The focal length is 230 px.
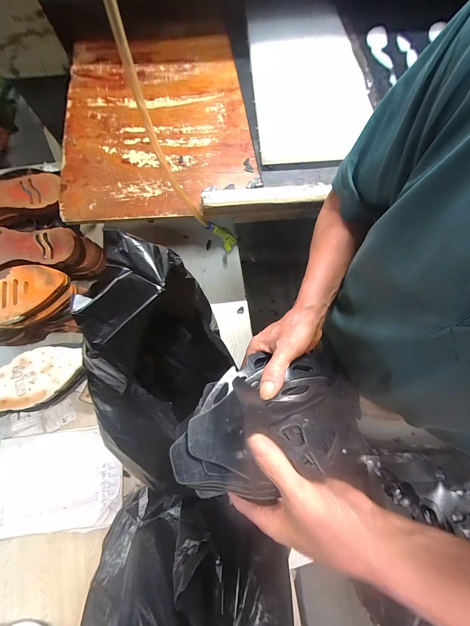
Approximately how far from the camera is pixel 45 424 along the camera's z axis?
0.539m

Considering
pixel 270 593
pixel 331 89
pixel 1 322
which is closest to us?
pixel 270 593

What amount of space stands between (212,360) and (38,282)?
0.374 m

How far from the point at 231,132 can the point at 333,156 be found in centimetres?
62.8

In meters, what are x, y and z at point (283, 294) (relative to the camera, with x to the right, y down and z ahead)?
(0.285, -0.111, 1.338)

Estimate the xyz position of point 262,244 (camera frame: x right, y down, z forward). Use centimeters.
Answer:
(15.8, -39.5, 131.8)

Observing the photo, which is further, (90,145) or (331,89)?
(331,89)

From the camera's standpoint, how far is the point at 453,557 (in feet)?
0.588

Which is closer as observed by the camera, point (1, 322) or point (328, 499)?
point (328, 499)

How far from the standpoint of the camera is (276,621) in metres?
0.249

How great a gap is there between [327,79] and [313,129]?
163mm

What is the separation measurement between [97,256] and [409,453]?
132.3 centimetres

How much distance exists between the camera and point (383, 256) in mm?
237

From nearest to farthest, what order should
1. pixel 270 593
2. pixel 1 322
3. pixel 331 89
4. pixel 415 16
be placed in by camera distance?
1. pixel 270 593
2. pixel 1 322
3. pixel 415 16
4. pixel 331 89

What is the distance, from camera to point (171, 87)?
52.0cm

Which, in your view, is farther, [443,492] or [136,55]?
[443,492]

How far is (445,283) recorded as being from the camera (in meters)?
0.176

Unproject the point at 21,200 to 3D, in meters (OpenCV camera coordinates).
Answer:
(-0.466, -0.247, 0.500)

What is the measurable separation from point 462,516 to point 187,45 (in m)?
1.712

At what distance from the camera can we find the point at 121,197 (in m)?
0.451

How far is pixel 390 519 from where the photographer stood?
19.4cm

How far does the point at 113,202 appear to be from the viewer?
449 millimetres

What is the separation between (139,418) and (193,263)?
42.0 cm
